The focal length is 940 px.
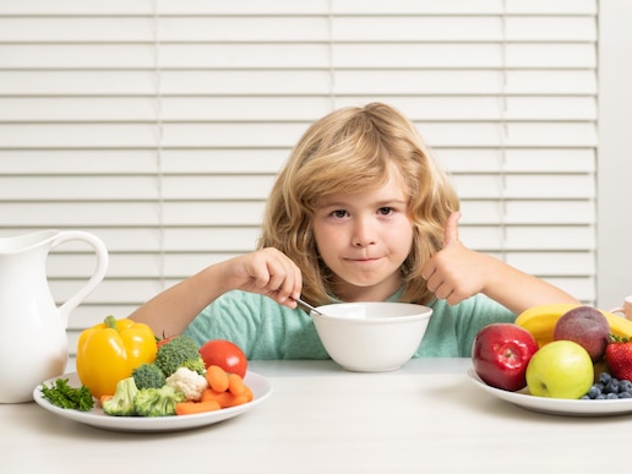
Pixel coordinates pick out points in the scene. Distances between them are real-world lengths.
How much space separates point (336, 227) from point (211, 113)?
46.3 inches

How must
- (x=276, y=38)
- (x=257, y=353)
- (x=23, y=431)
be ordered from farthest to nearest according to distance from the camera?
(x=276, y=38)
(x=257, y=353)
(x=23, y=431)

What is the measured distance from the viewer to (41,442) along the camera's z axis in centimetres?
111

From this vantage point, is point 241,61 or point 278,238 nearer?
point 278,238

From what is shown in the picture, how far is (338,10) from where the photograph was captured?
2.79 metres

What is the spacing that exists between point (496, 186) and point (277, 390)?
64.9 inches

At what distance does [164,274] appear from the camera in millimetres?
2860

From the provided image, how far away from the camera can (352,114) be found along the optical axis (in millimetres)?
1905

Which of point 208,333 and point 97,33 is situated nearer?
point 208,333

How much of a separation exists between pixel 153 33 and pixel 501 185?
1141 millimetres

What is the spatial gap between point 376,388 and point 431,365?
22 centimetres

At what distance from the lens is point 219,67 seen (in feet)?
9.22

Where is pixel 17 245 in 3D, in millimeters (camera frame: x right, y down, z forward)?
(-423, 12, 1336)

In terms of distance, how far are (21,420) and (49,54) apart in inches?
72.5

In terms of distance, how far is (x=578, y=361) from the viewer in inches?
45.4

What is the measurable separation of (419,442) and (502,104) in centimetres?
192

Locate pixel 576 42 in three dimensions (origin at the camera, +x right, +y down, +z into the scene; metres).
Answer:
(0.79, -0.59, 2.82)

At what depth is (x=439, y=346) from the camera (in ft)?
6.16

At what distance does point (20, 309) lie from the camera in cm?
127

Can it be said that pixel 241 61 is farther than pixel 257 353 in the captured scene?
Yes

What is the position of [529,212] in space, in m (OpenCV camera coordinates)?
(0.65, -0.07, 2.85)

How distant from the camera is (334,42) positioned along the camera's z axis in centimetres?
281

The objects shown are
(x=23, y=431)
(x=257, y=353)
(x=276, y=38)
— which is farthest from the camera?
(x=276, y=38)
